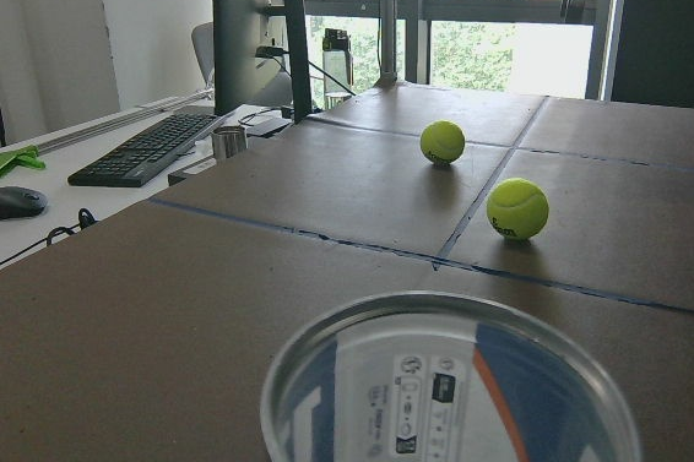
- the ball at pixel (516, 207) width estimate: 6.6 cm
